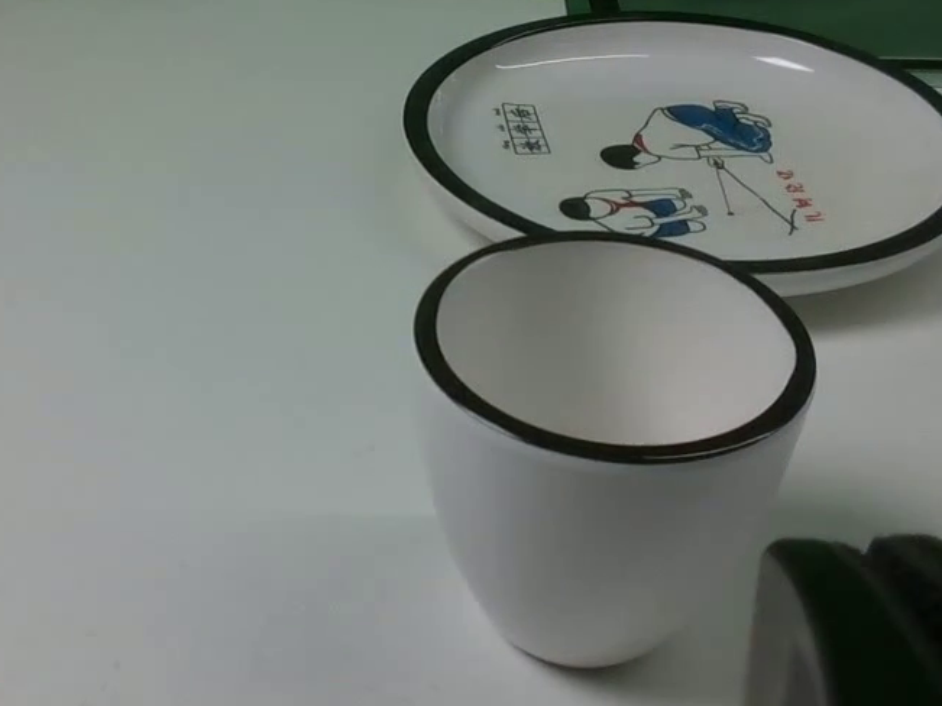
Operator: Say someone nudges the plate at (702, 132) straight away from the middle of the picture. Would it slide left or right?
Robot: Right
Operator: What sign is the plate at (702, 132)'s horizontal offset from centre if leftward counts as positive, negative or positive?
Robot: Negative
